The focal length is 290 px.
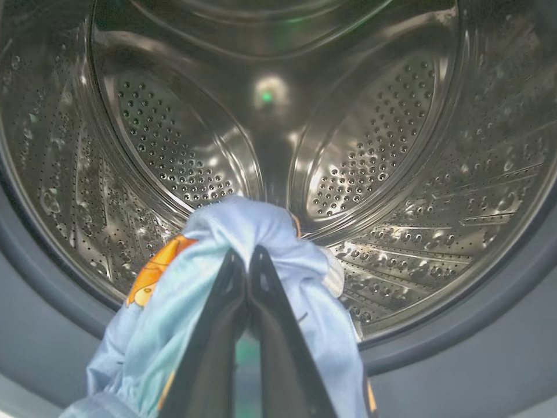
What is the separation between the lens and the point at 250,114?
374mm

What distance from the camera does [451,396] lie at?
0.575 ft

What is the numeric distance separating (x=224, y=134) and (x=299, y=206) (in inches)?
6.28

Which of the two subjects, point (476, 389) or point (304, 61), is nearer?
point (476, 389)

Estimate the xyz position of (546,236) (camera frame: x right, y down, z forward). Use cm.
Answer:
(15.6, 1.6, 17.1)

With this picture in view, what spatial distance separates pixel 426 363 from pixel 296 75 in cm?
32.2

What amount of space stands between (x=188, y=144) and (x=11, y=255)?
0.283 m

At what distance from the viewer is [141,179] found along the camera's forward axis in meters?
0.407

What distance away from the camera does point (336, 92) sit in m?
0.371

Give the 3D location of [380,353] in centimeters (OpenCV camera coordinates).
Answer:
(7.5, 10.7, 21.7)

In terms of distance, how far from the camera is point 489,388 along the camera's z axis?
0.164 meters

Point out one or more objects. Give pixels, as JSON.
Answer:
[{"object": "clothes", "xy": [243, 223]}]

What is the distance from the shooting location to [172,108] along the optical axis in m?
0.380

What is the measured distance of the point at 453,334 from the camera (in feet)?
0.657

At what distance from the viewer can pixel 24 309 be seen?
0.141 metres

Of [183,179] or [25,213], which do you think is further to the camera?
[183,179]

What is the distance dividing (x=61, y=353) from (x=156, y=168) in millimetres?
310
